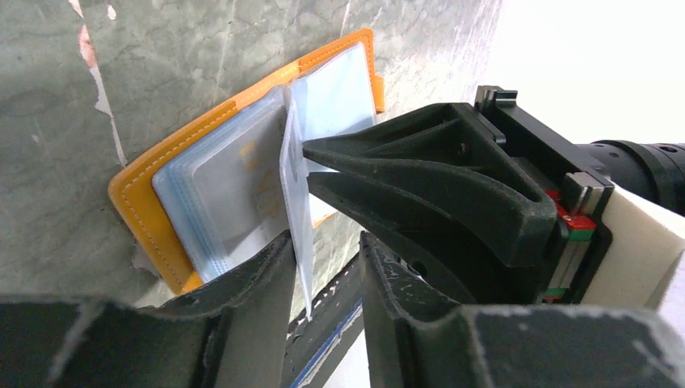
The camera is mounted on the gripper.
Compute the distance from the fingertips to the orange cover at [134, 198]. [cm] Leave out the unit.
7.3
